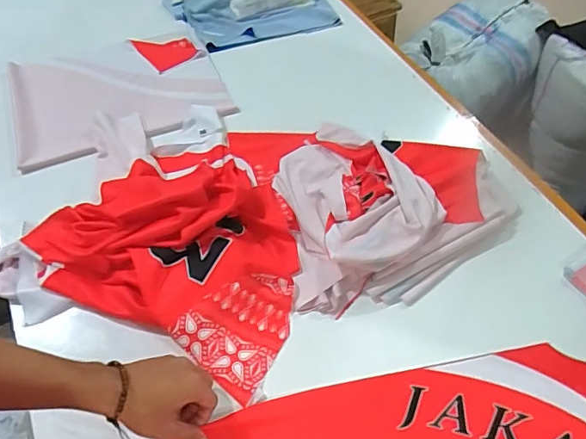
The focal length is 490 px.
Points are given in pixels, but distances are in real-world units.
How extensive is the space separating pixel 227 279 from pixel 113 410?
0.21 meters

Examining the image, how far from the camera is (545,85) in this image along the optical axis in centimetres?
121.5

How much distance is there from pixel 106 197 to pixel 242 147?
0.758ft

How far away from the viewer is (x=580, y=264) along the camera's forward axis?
67.7cm

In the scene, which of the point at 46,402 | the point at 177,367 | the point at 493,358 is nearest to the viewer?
the point at 46,402

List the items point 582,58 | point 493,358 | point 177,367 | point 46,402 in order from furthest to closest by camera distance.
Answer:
point 582,58
point 493,358
point 177,367
point 46,402

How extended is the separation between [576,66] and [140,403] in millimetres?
1184

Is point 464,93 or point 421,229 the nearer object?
point 421,229

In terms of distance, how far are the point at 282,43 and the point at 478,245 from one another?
59.1 centimetres

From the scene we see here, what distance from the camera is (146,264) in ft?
2.10

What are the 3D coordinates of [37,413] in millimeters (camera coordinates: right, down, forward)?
(-286, 217, 540)

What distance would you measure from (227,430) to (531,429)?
343 millimetres

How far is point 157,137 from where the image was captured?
0.82 metres

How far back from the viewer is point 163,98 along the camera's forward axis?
35.33 inches

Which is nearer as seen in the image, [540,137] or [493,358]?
[493,358]

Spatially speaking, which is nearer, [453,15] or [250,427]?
[250,427]

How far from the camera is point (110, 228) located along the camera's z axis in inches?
25.80

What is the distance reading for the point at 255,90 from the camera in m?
1.15

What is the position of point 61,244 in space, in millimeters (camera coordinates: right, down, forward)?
(-316, 35, 656)

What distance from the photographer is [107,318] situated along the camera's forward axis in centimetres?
63.1

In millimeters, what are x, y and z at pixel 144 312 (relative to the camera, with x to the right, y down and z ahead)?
(-187, 116, 608)

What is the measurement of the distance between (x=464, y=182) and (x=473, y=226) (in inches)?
3.64

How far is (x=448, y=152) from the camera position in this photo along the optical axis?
0.80 meters
